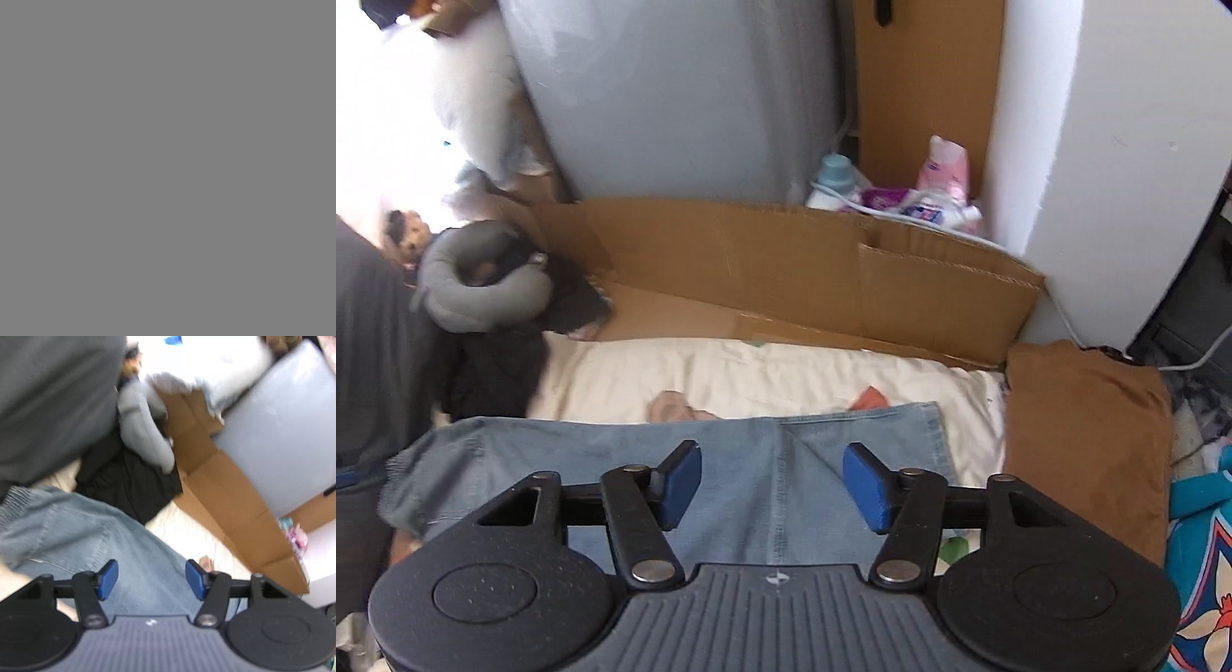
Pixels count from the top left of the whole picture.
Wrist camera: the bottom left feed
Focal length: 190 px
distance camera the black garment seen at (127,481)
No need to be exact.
46 cm.
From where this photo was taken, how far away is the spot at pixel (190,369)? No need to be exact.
45 cm.
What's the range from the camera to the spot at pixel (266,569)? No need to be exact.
71 cm.
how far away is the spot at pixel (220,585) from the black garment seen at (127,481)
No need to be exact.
40 cm.
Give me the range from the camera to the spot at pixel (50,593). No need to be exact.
7 cm.
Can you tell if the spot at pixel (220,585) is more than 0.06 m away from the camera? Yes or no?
Yes.
